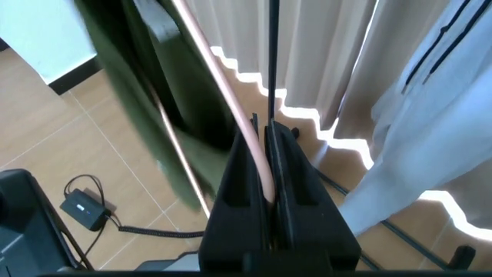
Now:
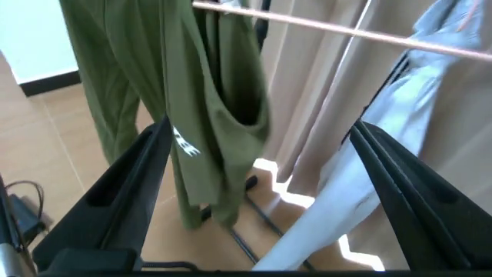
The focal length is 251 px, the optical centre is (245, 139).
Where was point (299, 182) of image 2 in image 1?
[346, 126]
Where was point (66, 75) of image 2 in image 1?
[86, 63]
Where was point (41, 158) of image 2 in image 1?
[88, 151]
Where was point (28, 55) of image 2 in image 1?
[45, 53]
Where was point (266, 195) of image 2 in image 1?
[311, 145]
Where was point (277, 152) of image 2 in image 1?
[315, 98]
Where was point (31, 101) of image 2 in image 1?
[64, 98]
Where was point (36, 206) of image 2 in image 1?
[98, 195]
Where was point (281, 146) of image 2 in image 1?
[320, 91]
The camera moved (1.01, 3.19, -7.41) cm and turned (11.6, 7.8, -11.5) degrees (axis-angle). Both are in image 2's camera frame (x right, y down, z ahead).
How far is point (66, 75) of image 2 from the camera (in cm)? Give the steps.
Match in image 1: (86, 63)
Lens distortion: small
Corrected for the turn = (86, 63) rotated by (-11.6, -7.8, 11.5) degrees = (59, 77)
Parallax in x = 59 - 66 = -7 px, too small to triangulate
Depth by eye ~ 154.8 cm
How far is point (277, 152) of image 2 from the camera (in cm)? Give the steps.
Match in image 1: (315, 98)
Lens distortion: small
Corrected for the turn = (315, 98) rotated by (-11.6, -7.8, 11.5) degrees = (281, 160)
Parallax in y = 160 - 152 = 8 px, too small to triangulate
Depth by eye ~ 113.5 cm
